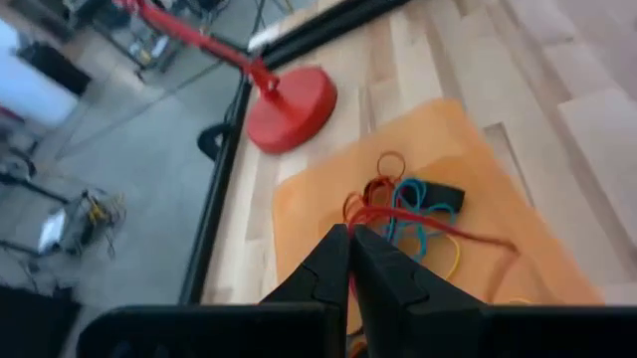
### distance from camera to the spot at column 29, row 295 (m)? Answer in JSON.
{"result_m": 1.93}

### Calculate the distance from the spot at column 79, row 184 to the spot at column 219, row 287. [m] Answer in JSON.
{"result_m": 3.73}

### I need to know: is the spot at column 79, row 184 nearer the camera than the spot at column 306, row 230 is? Answer in JSON.
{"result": false}

### The spot at column 219, row 287 or the spot at column 198, row 110, which one's closer? Answer in JSON.
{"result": "spot at column 219, row 287"}

### Depth estimate for the spot at column 89, row 301, please. [m] Answer in JSON.
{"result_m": 2.13}

### Tell me the distance from the viewpoint to the spot at column 563, row 235. [m] Answer in JSON.
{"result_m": 0.23}

### Straight-line distance, the spot at column 198, row 110 to the spot at column 563, row 235 (m)? Answer in JSON.
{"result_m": 2.84}

